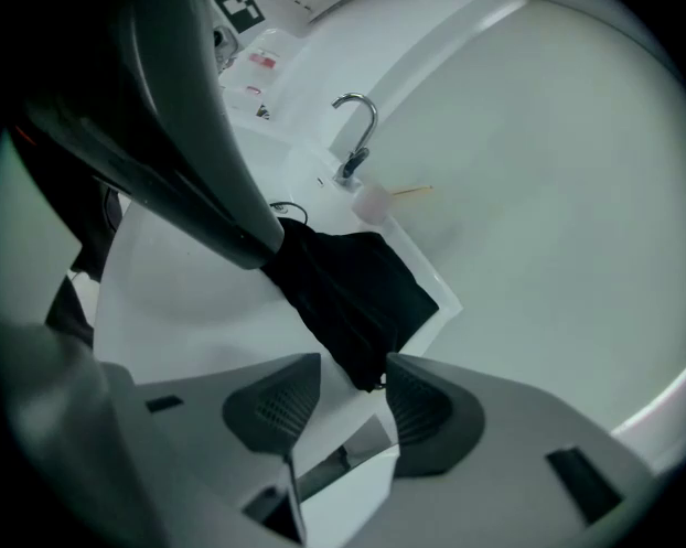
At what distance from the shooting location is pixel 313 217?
482mm

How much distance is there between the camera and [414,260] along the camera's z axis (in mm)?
392

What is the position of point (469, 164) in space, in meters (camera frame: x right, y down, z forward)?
(0.387, -0.337, 0.377)

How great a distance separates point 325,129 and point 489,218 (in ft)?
2.46

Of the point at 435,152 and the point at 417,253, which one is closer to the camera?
the point at 417,253

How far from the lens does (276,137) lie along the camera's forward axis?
1.619ft

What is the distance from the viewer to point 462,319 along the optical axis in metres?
0.41

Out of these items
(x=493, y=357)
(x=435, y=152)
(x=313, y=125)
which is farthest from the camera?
(x=313, y=125)

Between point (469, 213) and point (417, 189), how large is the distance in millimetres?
198

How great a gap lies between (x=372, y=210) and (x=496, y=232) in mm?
352

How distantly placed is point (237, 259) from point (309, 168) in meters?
0.54

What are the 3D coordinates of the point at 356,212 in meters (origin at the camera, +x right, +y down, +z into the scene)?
(0.035, -0.158, 0.408)

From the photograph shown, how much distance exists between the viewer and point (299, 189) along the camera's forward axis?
0.52 metres

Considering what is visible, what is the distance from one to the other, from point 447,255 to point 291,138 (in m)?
0.75

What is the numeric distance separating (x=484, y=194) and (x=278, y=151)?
72.2 cm

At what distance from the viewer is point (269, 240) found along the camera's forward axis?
0.353 feet

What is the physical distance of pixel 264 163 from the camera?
53.8cm

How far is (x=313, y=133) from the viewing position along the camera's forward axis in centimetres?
67.9

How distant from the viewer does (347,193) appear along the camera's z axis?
48.0cm

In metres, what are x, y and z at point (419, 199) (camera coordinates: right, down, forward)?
(0.262, -0.258, 0.508)

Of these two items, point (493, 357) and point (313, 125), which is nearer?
point (493, 357)

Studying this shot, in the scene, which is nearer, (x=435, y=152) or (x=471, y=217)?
(x=471, y=217)

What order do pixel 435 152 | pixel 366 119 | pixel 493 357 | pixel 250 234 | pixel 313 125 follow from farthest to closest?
1. pixel 313 125
2. pixel 366 119
3. pixel 435 152
4. pixel 493 357
5. pixel 250 234
